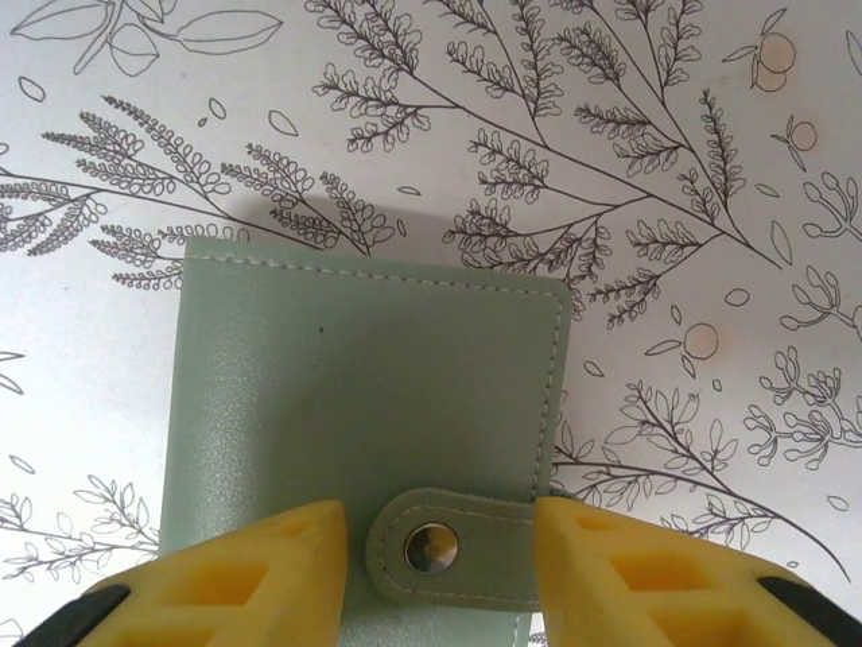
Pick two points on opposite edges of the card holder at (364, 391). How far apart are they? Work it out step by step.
Actual size ≈ 7.0 cm
Edge pixels: (168, 430), (548, 472)
Size in pixels = √((548 - 168)² + (472 - 430)²) = 382 px
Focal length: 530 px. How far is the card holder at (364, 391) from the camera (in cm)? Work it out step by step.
Depth = focal length · actual size / size in pixels = 530 · 7.0 / 382 = 9.7 cm
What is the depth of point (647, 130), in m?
0.119
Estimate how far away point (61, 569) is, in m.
0.110
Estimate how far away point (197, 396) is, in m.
0.092
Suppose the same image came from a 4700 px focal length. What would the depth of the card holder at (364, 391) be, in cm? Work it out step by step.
Depth = focal length · actual size / size in pixels = 4700 · 7.0 / 382 = 86.1 cm
